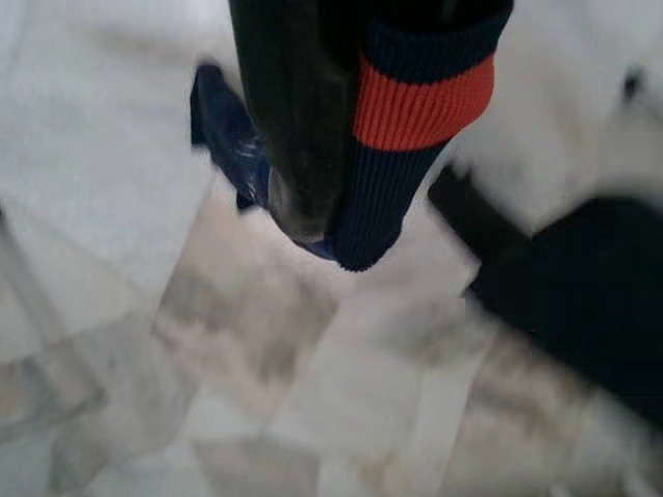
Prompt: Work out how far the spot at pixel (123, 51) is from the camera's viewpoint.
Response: 600 mm.

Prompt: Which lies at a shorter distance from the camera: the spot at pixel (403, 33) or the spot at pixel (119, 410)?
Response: The spot at pixel (403, 33).

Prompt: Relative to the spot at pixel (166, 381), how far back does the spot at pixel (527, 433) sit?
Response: 136 mm.

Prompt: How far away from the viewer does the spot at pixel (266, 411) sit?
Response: 882 mm.

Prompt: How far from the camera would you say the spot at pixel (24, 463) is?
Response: 885 mm.

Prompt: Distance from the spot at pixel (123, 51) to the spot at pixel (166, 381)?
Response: 597 mm.

